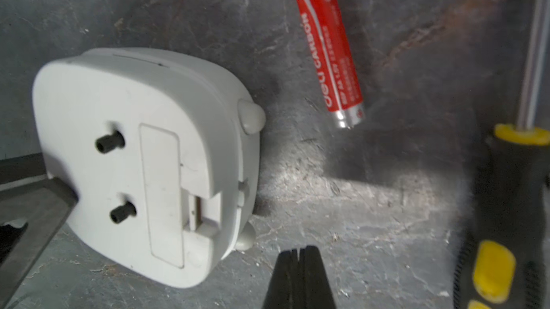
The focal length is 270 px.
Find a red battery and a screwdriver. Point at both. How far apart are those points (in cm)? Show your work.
Red battery: pixel (317, 4), depth ≈ 8.8 cm
Screwdriver: pixel (500, 260), depth ≈ 8.7 cm
Gap across the image ≈ 9.8 cm
Depth gap = 8.8 - 8.7 = 0.1 cm
Straight-line distance = √(gap across the image² + depth gap²) = √(9.8² + 0.1²) = 9.8 cm
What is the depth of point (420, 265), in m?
0.12
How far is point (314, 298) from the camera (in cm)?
7.0
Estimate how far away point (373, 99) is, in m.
0.10
